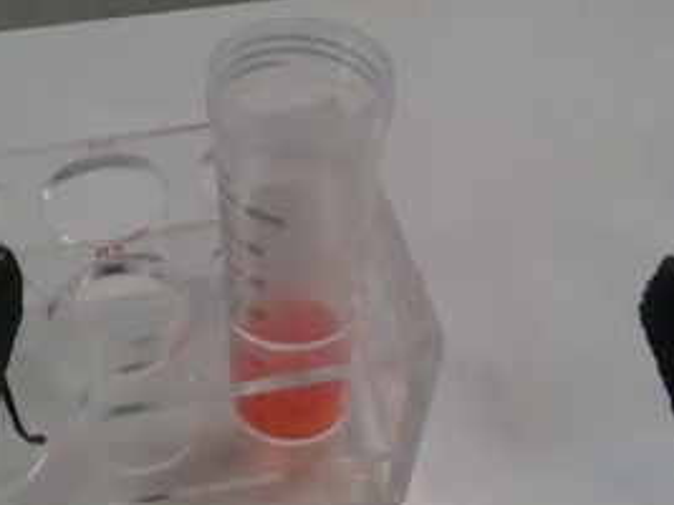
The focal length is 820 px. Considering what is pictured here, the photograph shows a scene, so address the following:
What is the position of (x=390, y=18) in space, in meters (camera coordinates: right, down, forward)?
(0.022, -0.099, 0.360)

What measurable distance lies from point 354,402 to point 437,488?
32 mm

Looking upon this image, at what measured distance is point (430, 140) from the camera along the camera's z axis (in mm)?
309

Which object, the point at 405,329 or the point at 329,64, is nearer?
the point at 329,64

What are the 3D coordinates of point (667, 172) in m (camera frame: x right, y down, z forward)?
(0.116, -0.027, 0.303)

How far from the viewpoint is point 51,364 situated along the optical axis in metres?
0.157

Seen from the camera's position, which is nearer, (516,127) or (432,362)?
(432,362)

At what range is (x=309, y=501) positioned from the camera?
208mm

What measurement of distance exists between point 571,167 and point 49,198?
190 millimetres

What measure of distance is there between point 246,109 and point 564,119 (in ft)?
0.730

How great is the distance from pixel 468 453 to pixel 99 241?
0.370 feet

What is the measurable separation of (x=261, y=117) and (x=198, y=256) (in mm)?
62

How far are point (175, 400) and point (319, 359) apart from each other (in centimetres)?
3.2

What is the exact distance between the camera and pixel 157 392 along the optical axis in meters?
0.164

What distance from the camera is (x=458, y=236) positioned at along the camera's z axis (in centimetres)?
27.6

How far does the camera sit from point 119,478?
181mm

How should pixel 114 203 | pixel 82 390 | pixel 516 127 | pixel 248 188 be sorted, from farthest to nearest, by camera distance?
pixel 516 127, pixel 114 203, pixel 82 390, pixel 248 188

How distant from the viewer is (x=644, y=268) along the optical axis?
0.890 ft

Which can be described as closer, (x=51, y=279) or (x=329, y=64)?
(x=329, y=64)

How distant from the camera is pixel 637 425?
0.231m

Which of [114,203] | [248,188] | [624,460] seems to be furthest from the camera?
[624,460]

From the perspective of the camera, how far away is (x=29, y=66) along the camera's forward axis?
1.082 feet

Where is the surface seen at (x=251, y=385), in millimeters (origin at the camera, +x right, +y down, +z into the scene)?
(-18, 27, 163)
